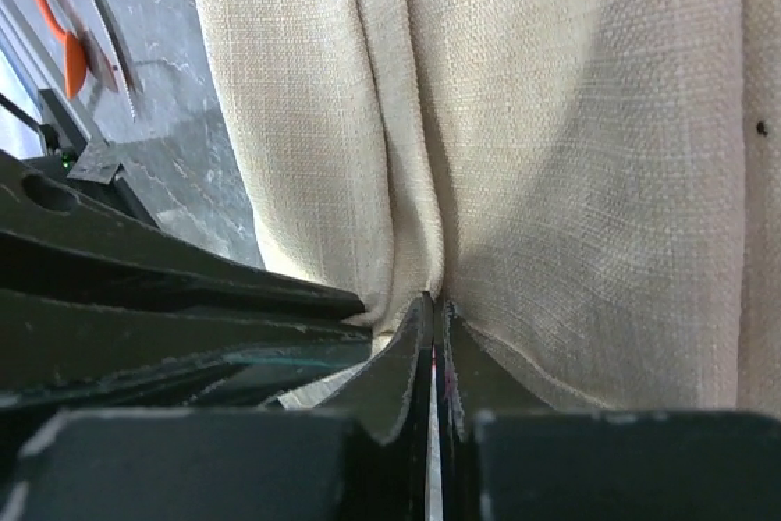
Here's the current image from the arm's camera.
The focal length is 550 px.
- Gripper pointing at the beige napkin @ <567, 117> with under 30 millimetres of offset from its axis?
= no
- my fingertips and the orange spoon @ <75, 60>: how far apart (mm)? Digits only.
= 330
